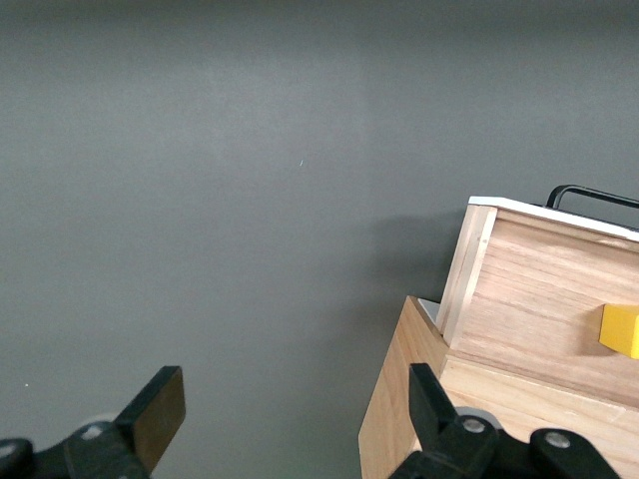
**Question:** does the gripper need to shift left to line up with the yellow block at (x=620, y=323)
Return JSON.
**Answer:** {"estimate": false}

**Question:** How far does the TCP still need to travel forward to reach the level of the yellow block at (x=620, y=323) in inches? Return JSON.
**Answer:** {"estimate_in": 10.4}

